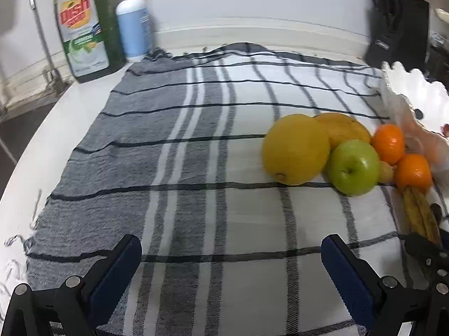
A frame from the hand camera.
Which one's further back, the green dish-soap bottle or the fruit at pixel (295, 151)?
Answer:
The farther one is the green dish-soap bottle.
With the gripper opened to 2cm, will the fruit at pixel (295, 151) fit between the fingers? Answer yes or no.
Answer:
no
